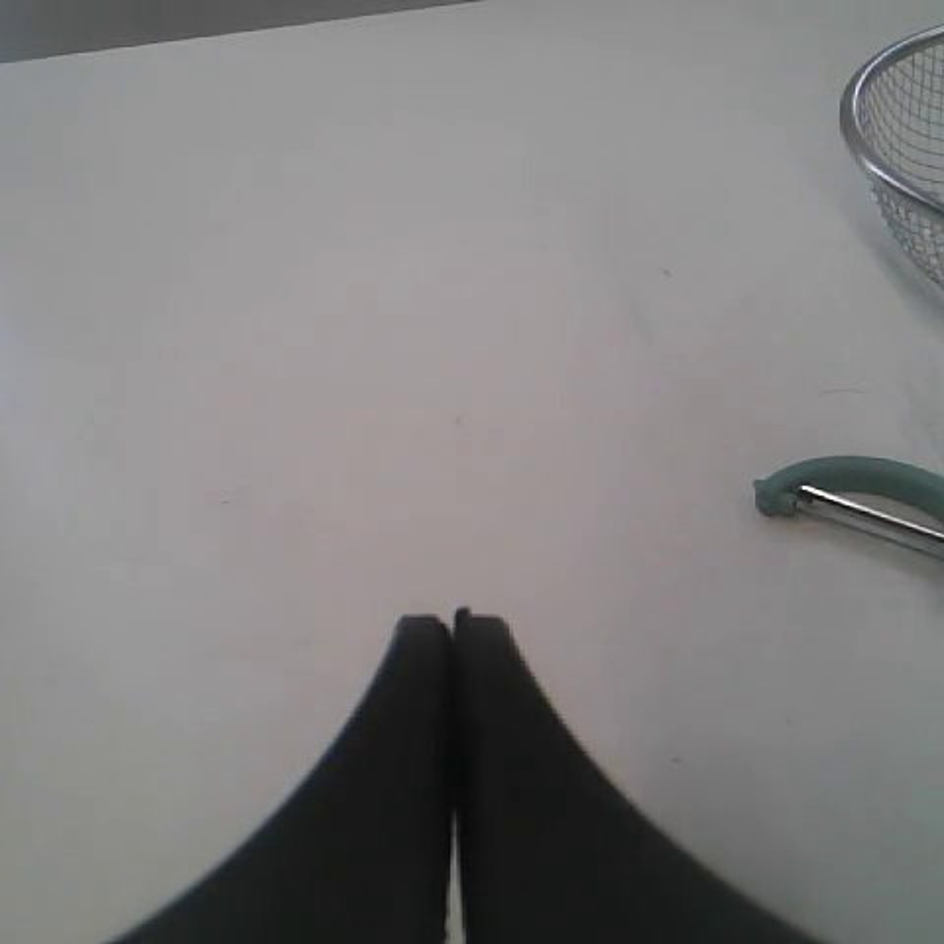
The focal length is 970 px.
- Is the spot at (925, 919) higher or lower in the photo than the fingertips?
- Lower.
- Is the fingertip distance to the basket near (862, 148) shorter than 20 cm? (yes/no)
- No.
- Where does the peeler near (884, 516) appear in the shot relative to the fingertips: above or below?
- Above.
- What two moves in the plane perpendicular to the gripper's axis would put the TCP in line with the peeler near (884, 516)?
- Right 13.6 cm, then down 5.9 cm.
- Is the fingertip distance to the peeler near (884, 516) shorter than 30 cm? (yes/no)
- Yes.
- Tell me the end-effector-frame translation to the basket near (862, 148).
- Right 14.6 cm, then up 4.4 cm, then forward 25.0 cm.
